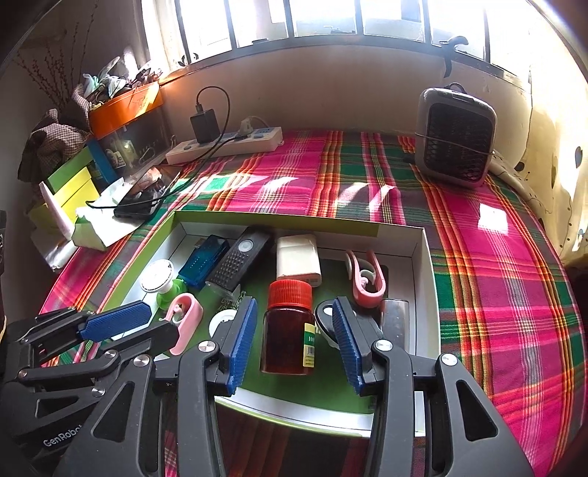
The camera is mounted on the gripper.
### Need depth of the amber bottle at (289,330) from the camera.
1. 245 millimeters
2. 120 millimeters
2.

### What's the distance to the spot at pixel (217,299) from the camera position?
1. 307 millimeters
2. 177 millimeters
2.

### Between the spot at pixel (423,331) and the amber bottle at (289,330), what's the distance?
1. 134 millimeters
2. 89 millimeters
2.

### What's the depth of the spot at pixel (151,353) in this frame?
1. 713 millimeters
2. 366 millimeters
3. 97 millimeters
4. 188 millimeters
3.

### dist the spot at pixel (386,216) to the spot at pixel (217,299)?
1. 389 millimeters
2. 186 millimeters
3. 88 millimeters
2.

